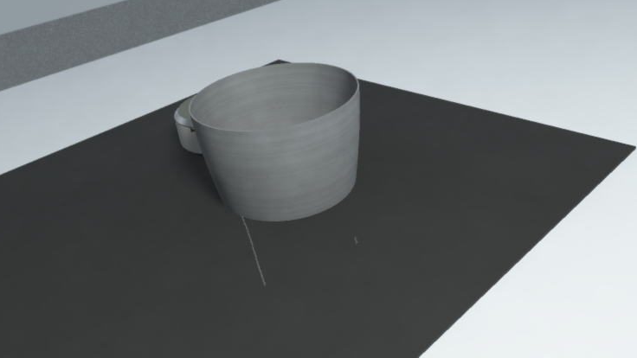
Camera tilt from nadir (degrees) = 59
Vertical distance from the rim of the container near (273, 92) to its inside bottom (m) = 0.069
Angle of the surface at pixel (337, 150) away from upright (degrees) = 6
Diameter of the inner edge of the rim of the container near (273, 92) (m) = 0.123
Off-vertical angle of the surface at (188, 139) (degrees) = 1
